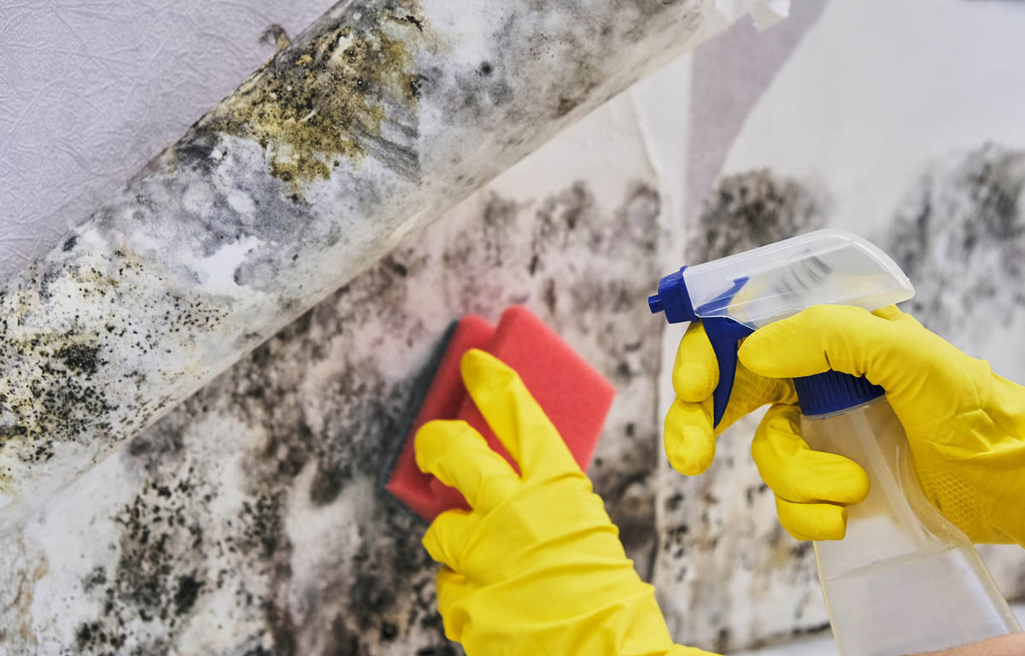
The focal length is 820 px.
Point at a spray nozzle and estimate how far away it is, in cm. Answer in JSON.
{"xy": [777, 291], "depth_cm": 35.0}
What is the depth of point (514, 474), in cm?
45.0
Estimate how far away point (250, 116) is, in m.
0.377
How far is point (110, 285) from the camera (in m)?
0.369
